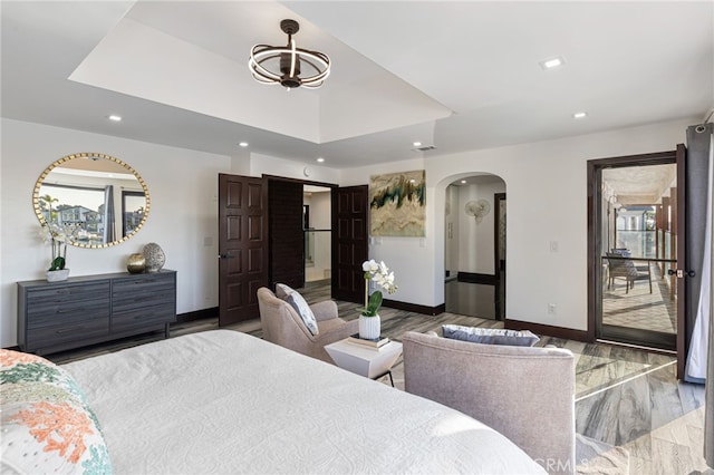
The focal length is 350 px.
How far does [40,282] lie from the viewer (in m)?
3.60

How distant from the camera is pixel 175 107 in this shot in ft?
10.5

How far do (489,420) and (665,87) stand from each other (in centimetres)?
292

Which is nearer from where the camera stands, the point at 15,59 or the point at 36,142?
the point at 15,59

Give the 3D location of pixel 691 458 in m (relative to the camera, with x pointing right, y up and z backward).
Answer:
(1.97, -1.30, -2.06)

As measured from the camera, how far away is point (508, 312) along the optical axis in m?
4.68

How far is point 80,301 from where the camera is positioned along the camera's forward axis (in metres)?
3.65

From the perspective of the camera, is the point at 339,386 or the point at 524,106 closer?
the point at 339,386

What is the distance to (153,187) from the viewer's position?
461cm

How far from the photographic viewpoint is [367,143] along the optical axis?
457cm

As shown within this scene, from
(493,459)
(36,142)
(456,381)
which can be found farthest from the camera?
(36,142)

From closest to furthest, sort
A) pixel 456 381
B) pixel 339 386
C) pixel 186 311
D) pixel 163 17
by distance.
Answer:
pixel 339 386, pixel 456 381, pixel 163 17, pixel 186 311

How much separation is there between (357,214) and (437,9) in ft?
14.7

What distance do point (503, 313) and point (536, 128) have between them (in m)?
2.86

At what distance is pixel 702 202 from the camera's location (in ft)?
9.90

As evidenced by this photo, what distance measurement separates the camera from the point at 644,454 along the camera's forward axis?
2104 mm

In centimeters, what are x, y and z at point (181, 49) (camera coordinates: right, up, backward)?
(-163, 174, -324)

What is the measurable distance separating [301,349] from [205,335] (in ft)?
3.08

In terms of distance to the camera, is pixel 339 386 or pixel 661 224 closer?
pixel 339 386

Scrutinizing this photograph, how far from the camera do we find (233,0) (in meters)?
2.54

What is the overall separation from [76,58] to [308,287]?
20.5ft

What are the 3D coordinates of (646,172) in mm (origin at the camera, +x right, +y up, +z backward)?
(3186, 718, -3859)

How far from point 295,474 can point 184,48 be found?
12.0 ft
